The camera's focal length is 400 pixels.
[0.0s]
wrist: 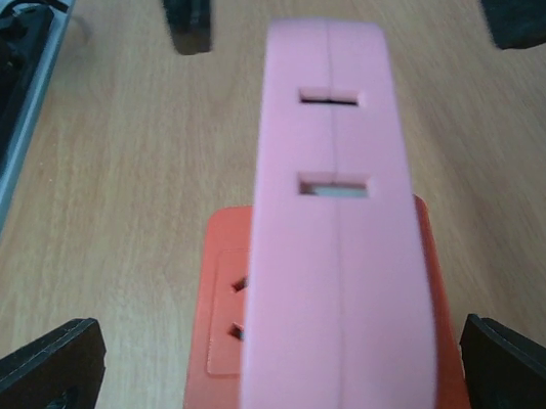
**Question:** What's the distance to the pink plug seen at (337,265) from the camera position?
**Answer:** about 4.1 centimetres

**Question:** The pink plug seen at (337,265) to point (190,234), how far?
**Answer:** about 18.1 centimetres

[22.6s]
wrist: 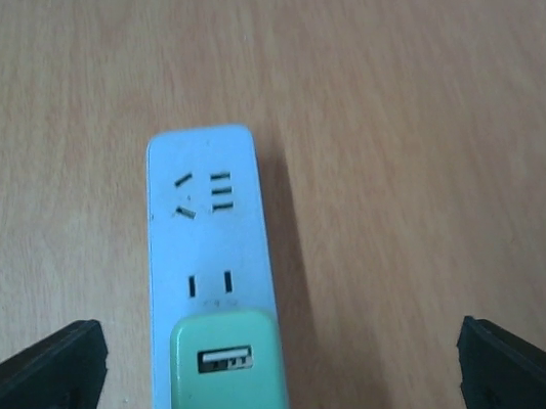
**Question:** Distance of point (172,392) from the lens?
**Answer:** about 9.1 centimetres

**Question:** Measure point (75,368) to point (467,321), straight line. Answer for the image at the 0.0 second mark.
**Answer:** about 8.7 centimetres

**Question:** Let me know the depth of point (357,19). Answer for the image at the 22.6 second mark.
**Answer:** about 22.1 centimetres

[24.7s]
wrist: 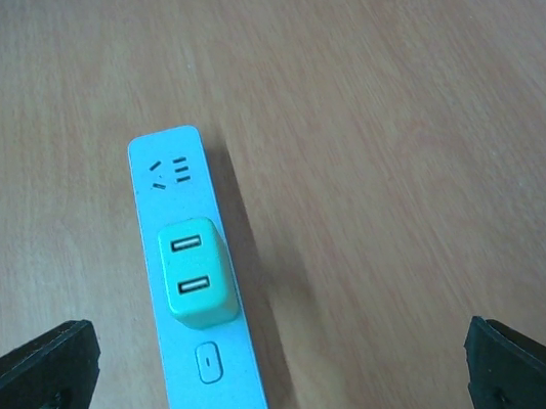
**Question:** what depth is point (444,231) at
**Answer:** about 24.3 centimetres

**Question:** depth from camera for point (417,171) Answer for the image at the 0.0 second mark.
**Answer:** about 20.9 centimetres

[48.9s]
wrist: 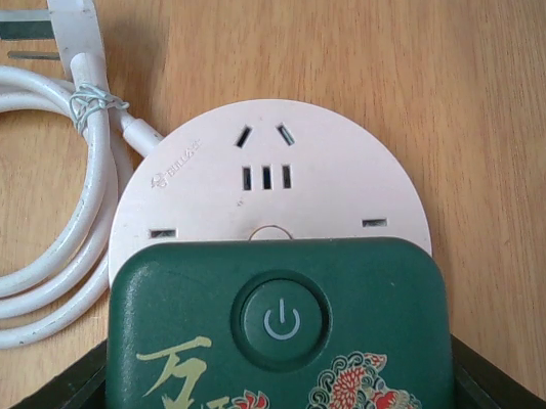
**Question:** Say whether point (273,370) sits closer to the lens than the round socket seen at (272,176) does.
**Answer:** yes

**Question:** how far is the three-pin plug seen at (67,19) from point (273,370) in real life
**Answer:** about 14.3 centimetres

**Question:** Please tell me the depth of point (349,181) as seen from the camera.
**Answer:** about 12.8 centimetres

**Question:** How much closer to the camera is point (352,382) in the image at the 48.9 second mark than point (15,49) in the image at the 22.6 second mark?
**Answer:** 15.4 centimetres

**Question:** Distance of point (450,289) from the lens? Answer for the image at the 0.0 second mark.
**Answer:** about 17.3 centimetres

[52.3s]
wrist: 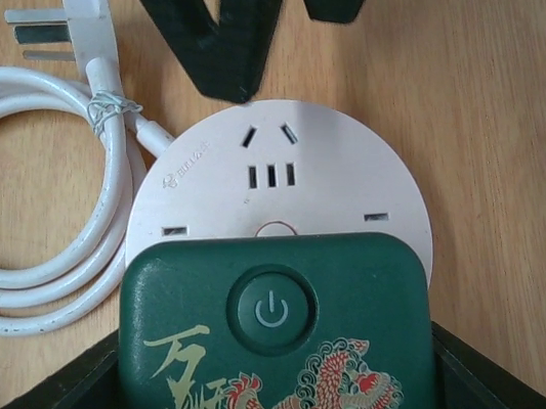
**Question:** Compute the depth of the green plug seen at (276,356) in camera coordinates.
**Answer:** about 6.9 centimetres

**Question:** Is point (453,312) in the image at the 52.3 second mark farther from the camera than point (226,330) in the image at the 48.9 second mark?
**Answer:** yes

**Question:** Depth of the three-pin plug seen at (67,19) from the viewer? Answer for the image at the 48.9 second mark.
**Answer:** about 14.3 centimetres

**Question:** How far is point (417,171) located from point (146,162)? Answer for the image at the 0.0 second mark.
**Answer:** about 15.9 centimetres

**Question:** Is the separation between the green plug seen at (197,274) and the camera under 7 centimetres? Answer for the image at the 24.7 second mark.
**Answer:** no

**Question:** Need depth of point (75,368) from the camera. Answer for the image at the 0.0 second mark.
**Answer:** about 8.4 centimetres

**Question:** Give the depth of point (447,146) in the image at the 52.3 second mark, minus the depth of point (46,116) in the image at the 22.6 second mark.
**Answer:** -3.8 centimetres

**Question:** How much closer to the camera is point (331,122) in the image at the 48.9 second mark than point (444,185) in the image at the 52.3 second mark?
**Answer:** 2.7 centimetres

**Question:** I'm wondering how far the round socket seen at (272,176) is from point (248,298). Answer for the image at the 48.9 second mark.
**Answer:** about 6.9 centimetres

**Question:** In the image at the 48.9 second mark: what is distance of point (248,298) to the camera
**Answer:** about 6.3 centimetres

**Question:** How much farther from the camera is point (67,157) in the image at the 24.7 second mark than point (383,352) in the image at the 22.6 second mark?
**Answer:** 10.9 centimetres

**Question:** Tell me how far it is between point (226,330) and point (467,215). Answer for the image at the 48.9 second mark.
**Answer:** about 12.5 centimetres

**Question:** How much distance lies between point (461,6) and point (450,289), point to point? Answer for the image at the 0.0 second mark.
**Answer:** about 21.3 centimetres

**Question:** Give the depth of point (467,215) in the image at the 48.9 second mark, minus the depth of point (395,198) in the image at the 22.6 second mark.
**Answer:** -2.8 centimetres

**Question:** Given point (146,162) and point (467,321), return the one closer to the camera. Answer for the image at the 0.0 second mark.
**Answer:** point (467,321)

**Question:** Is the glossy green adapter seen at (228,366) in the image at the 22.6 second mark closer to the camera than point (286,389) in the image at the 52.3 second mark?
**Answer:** no

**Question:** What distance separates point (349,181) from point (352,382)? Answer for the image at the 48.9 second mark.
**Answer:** about 7.7 centimetres

